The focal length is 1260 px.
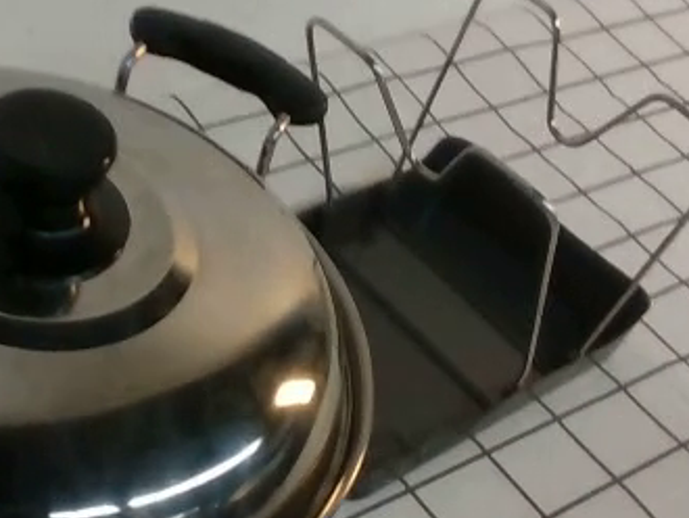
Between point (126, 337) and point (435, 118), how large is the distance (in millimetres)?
484

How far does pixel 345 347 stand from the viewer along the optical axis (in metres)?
0.408

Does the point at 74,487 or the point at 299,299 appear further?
the point at 299,299

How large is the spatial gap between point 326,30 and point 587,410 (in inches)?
10.80

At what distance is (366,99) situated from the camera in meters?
0.789

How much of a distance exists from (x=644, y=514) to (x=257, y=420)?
0.301m

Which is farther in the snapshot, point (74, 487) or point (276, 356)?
point (276, 356)

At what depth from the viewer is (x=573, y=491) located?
23.19 inches

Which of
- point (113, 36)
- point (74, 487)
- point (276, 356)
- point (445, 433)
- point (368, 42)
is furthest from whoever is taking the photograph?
point (368, 42)

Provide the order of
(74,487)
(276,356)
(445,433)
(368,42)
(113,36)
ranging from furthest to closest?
(368,42)
(113,36)
(445,433)
(276,356)
(74,487)

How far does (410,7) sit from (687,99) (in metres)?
0.207

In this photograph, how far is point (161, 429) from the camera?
325mm

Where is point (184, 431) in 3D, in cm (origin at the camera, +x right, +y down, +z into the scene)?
(-4.2, 4.5, 32.9)

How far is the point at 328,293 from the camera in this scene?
41.5 cm

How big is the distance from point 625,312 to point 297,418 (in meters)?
0.337

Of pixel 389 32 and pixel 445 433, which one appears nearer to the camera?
pixel 445 433

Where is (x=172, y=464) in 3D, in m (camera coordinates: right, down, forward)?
(-0.045, 0.054, 0.324)

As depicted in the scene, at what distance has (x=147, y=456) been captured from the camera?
0.321 m

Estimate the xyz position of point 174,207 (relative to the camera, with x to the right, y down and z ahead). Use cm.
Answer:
(-5.2, -1.6, 38.3)

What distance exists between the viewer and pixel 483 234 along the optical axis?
0.706 metres

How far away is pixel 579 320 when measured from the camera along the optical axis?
0.676 metres

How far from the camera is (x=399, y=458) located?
22.02 inches

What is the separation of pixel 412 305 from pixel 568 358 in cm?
8.3
